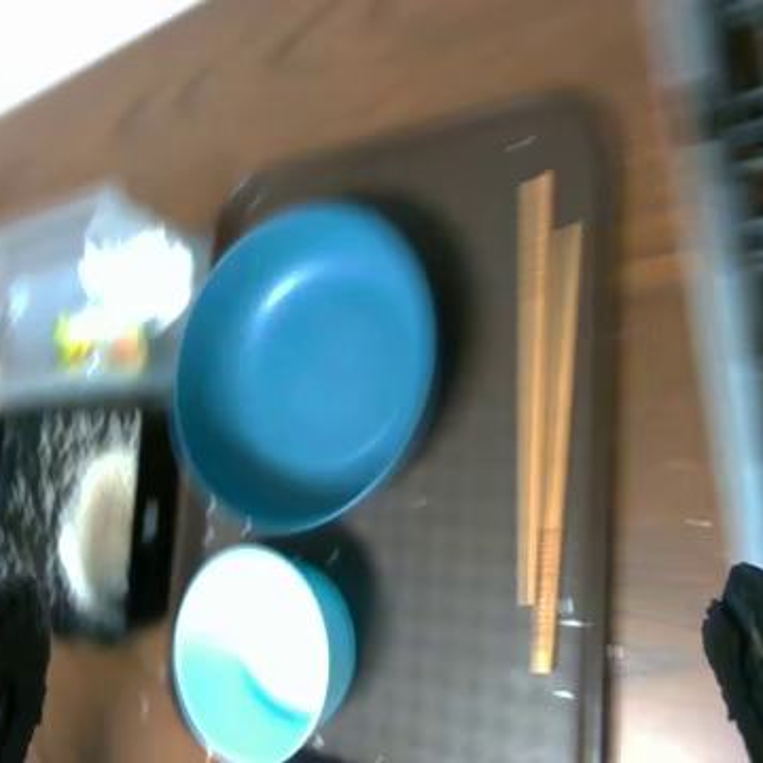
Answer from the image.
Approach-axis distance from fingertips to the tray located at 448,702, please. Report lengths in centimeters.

19.6 centimeters

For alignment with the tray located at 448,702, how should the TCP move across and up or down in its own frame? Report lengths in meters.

0.042 meters right, 0.246 meters down

